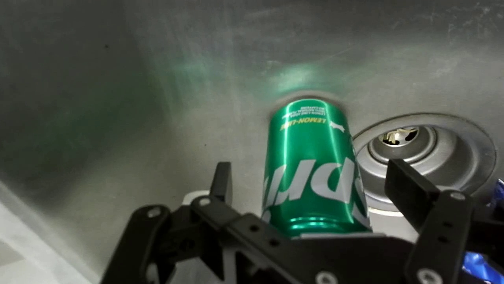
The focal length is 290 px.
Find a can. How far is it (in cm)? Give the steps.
Location: (305, 144)
Endpoints: (264, 170), (358, 164)
Size in the image = sqrt((358 - 264)^2 + (170 - 164)^2) = 94 px
Physical size ≈ 5.4 cm
Depth = focal length * physical size / size in the image = 290 * 5.4 / 94 = 16.7 cm
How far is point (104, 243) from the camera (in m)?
0.135
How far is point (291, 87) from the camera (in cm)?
19.2
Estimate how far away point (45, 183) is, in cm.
10.4
